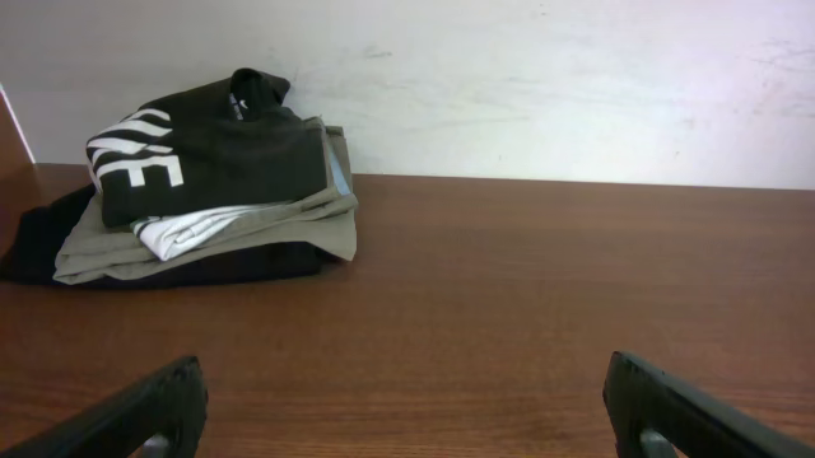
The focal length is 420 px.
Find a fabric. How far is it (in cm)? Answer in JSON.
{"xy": [213, 150], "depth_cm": 42.0}
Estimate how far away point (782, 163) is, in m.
0.620
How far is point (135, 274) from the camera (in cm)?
36.6
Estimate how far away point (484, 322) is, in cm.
36.1
